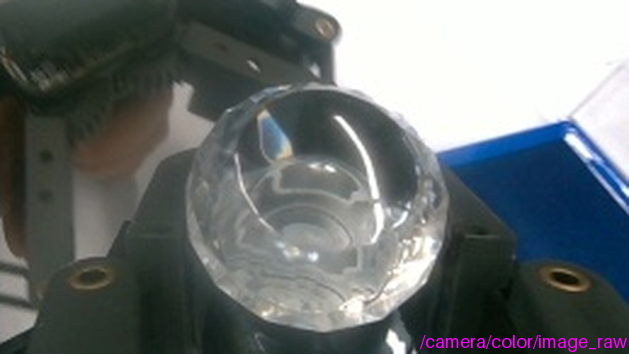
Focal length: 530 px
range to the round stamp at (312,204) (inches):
3.4
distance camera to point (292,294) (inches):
3.1
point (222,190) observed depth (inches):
3.4
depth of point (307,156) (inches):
3.6
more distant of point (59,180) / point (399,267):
point (59,180)
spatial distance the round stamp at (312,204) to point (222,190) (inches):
0.6
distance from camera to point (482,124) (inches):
11.4
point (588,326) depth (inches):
2.6
